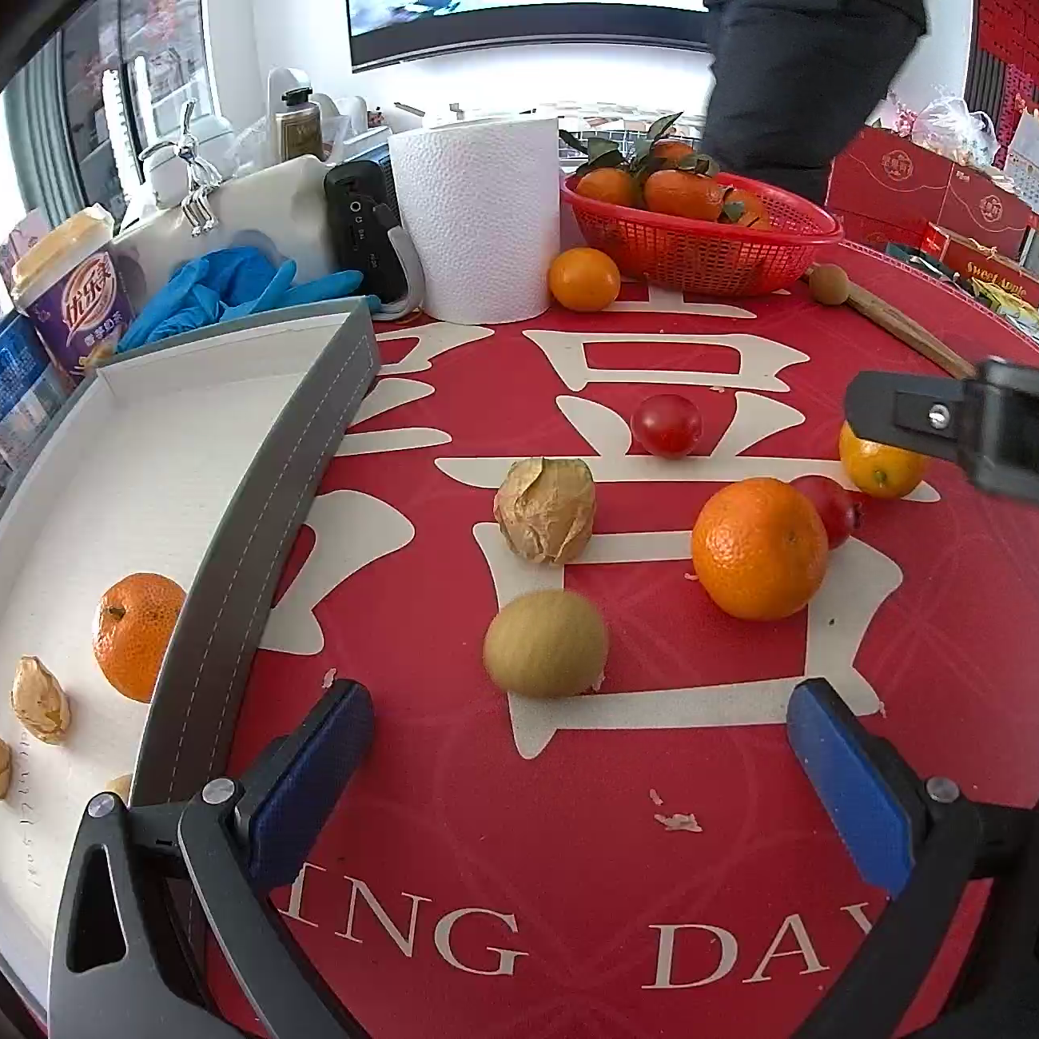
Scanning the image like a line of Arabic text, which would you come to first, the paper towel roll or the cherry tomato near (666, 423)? The cherry tomato
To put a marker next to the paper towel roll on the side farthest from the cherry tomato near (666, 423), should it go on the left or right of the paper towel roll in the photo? Left
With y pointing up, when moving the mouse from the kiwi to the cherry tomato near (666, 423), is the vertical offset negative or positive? Positive
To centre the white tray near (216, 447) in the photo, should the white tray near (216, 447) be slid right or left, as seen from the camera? Right
